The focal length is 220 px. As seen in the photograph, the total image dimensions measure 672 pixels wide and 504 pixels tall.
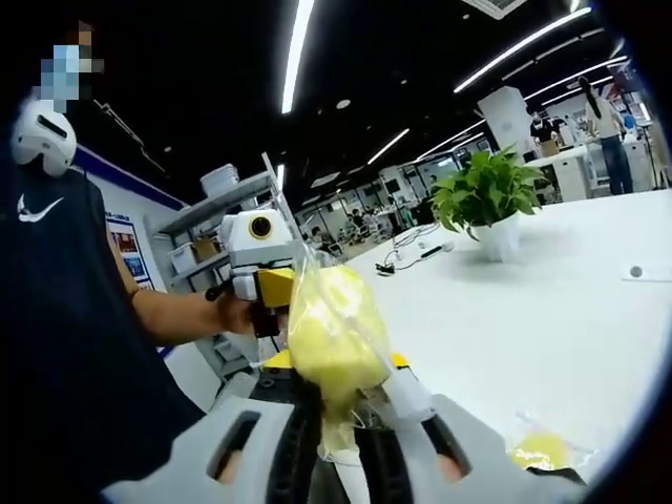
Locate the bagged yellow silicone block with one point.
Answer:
[328,340]

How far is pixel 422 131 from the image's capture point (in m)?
4.778

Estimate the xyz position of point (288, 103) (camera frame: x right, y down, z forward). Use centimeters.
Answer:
(-61.2, -178.5, 226.9)

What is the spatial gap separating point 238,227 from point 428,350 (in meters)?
0.400

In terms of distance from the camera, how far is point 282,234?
0.243 meters

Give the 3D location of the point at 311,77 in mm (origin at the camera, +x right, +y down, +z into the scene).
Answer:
(-323, -2090, 2108)

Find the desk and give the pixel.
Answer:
(546, 326)

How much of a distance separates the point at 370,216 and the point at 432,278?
491.1 cm

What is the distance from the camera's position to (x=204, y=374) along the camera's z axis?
66.55 inches

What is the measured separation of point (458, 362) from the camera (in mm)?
305

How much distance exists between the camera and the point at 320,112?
3052mm

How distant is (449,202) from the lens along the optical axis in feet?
1.872

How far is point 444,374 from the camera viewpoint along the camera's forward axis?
0.978ft

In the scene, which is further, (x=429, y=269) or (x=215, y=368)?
(x=215, y=368)

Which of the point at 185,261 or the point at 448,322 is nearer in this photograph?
the point at 448,322

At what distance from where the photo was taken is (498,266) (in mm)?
521

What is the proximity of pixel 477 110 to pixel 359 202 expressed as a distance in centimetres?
407.0

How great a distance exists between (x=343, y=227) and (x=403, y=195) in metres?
1.747

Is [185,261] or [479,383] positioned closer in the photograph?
[479,383]
